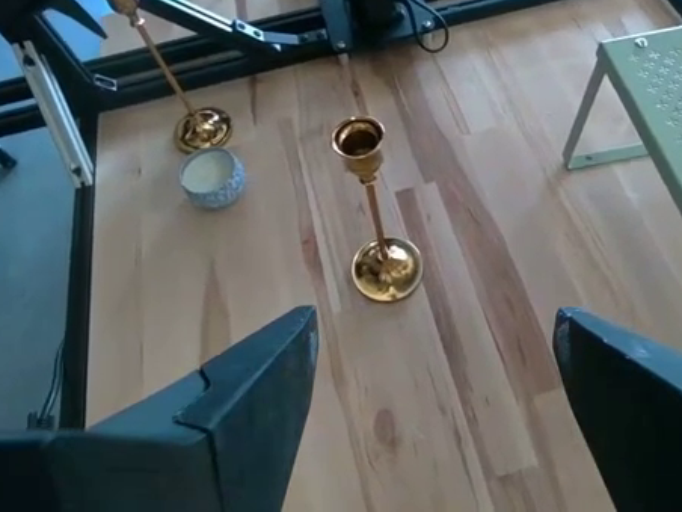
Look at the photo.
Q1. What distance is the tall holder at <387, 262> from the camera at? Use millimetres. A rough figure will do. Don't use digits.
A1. four hundred fifty-six millimetres

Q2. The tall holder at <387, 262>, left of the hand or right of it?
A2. left

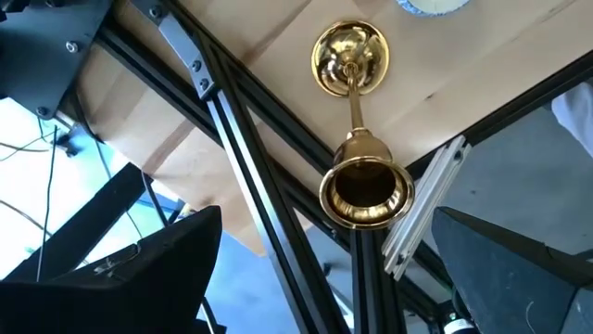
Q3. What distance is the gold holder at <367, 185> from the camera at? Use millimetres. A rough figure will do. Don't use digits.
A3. one hundred twenty millimetres

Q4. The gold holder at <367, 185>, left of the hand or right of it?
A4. right

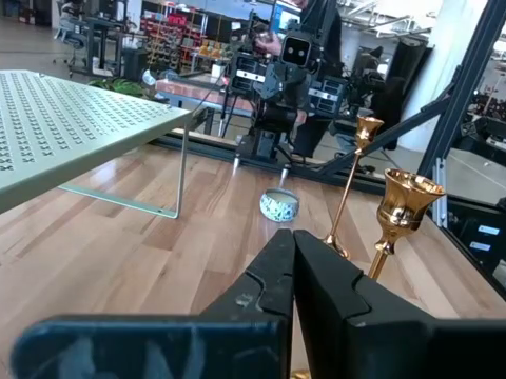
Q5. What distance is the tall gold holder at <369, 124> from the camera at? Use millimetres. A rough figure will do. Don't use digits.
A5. four hundred one millimetres

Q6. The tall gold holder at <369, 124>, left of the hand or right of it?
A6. right

